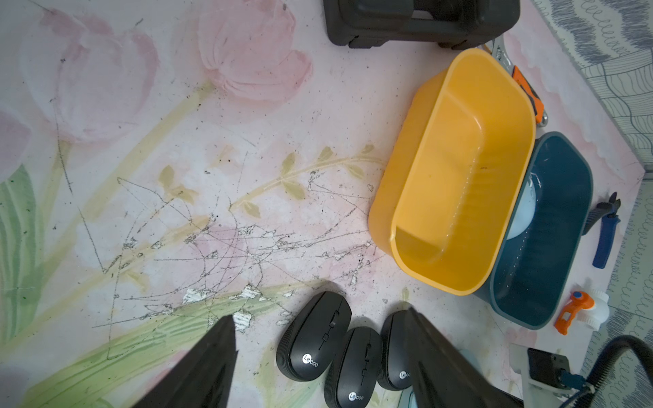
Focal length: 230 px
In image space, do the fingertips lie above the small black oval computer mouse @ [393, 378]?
Yes.
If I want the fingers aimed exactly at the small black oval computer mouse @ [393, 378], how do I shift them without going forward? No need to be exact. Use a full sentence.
You point straight at the small black oval computer mouse @ [393, 378] after moving 0.09m right and 0.23m down.
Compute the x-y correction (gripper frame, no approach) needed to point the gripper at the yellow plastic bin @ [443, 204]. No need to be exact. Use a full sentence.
The in-plane displacement from the gripper axis to the yellow plastic bin @ [443, 204] amounts to 0.17m right and 0.07m down.
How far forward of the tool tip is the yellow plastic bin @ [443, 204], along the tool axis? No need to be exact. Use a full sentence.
Along where the gripper points, the separation between its tips and the yellow plastic bin @ [443, 204] is 0.23m.
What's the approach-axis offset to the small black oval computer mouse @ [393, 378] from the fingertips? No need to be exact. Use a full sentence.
Along the tool axis, the small black oval computer mouse @ [393, 378] sits beyond the tool tip by 0.10m.
